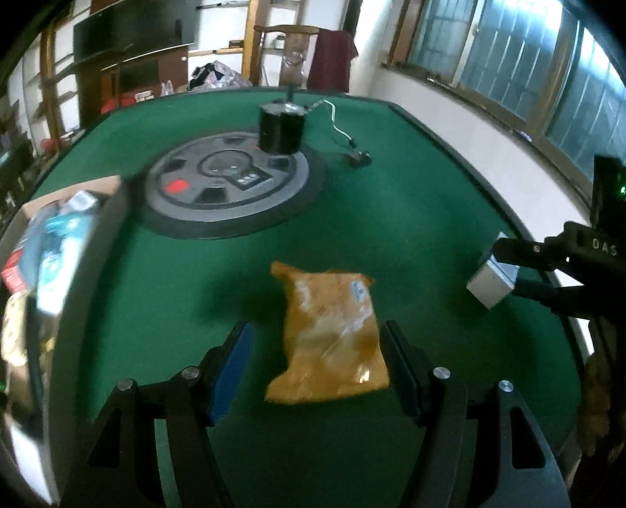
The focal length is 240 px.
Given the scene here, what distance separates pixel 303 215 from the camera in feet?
0.673

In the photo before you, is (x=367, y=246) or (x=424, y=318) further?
(x=367, y=246)

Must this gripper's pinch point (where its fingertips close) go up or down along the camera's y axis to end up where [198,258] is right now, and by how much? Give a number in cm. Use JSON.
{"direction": "up", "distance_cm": 4.0}

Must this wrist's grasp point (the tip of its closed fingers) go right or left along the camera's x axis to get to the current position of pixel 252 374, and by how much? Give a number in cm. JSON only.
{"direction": "left", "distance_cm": 3.4}

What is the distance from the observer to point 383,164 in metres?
0.294

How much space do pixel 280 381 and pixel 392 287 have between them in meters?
0.110

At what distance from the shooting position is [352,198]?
0.762 ft

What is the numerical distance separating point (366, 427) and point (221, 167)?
26.7 centimetres

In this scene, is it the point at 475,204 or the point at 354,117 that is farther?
the point at 354,117

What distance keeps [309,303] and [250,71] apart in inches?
80.22

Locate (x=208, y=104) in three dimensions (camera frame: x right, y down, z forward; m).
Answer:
(-0.215, -0.326, 0.373)

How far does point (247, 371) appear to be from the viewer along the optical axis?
0.406 feet

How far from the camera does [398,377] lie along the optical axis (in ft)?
0.273

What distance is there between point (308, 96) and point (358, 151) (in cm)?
29.6

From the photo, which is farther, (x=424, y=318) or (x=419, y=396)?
(x=424, y=318)

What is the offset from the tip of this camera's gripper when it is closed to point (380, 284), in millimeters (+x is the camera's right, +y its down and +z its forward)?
(49, -20, 44)

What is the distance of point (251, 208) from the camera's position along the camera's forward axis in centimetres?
19.9

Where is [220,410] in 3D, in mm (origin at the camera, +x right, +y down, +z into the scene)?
(-31, 49, 66)

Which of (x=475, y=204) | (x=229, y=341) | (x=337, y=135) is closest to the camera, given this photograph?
(x=229, y=341)

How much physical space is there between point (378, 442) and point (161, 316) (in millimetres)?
155

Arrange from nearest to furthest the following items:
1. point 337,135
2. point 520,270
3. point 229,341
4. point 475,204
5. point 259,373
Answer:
point 229,341 → point 259,373 → point 520,270 → point 475,204 → point 337,135

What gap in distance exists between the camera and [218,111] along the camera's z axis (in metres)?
0.351

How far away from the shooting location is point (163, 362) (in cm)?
11.5

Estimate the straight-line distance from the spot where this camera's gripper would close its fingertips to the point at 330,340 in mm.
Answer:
20

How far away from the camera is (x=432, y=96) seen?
3.383ft

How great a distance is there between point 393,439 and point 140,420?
0.423ft

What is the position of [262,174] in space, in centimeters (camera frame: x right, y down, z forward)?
(-5.3, -9.3, 23.2)
